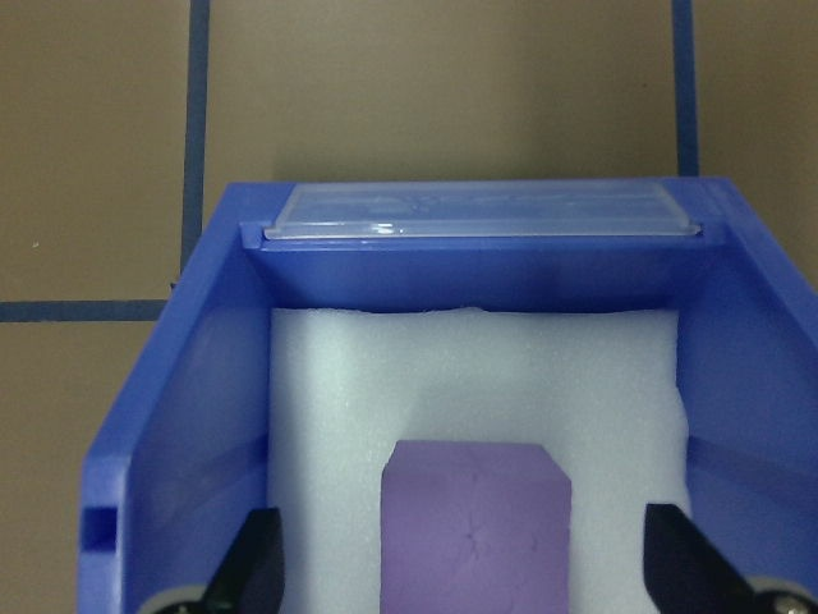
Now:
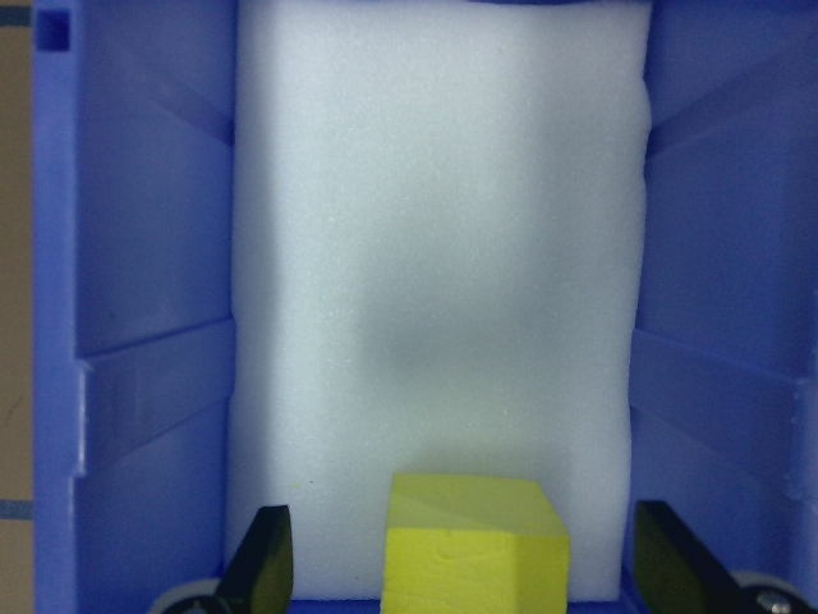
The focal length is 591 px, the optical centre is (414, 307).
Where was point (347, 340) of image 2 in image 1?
out of view
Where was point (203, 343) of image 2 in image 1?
out of view
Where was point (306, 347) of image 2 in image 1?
out of view
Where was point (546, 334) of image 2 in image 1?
out of view
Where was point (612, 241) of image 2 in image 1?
hidden
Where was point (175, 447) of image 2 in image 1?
out of view
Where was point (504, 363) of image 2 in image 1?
out of view
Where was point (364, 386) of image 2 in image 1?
out of view
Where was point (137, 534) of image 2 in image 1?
out of view
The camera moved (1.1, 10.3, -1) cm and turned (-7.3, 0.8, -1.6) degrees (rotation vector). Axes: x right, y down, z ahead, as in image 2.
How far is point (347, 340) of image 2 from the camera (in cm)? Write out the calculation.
Match in image 1: out of view, so can't triangulate
Estimated depth ≈ 24.9 cm
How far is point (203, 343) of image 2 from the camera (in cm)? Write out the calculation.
Match in image 1: out of view, so can't triangulate
Estimated depth ≈ 21.9 cm
